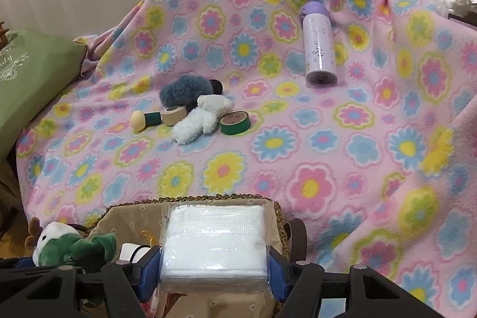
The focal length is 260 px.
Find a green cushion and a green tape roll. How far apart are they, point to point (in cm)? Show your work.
Green cushion: pixel (4, 111), depth ≈ 43.6 cm
Green tape roll: pixel (237, 122), depth ≈ 39.1 cm
Difference across the image ≈ 51.1 cm
Depth difference = 43.6 - 39.1 = 4.5 cm
Straight-line distance = √(difference across the image² + depth difference²) = √(51.1² + 4.5²) = 51.3 cm
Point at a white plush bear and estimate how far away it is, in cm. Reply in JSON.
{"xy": [211, 108], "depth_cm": 41.1}
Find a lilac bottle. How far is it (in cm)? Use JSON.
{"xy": [319, 55], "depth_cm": 42.1}
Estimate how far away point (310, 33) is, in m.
0.433
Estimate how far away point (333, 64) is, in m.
0.420
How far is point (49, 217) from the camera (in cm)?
39.0
